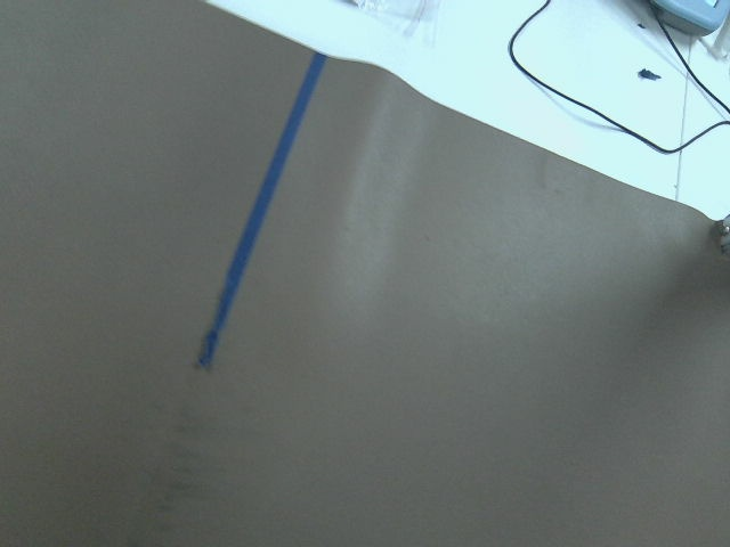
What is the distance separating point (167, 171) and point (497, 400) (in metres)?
0.280

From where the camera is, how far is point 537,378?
1.261ft

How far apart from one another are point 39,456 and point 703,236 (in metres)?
0.519

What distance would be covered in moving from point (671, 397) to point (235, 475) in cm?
32.5

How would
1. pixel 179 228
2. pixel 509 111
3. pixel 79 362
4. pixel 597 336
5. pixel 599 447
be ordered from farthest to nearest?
pixel 509 111
pixel 597 336
pixel 599 447
pixel 179 228
pixel 79 362

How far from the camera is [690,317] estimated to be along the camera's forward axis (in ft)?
1.409

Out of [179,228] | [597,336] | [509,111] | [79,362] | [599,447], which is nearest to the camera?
[79,362]

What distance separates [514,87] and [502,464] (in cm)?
42.0

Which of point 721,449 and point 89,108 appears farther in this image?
point 721,449

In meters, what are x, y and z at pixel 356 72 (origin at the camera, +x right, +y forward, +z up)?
(-0.007, 0.424, 0.163)

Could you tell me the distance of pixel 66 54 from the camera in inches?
14.72

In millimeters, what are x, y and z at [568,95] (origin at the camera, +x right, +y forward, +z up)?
(233, 610, 209)

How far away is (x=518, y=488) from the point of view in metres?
0.358

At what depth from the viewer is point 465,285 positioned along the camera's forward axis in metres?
0.393

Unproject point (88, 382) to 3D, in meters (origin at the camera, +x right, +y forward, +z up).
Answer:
(-0.166, 0.317, -0.063)

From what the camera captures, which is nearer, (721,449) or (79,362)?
(79,362)

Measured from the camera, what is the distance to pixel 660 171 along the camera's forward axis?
1.994 ft

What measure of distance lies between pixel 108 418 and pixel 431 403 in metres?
0.203

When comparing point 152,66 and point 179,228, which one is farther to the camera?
point 152,66

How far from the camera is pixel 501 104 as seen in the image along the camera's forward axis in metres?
0.580

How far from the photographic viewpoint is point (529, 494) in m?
0.359

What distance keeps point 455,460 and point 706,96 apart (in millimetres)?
594

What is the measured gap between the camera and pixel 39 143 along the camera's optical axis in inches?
13.84
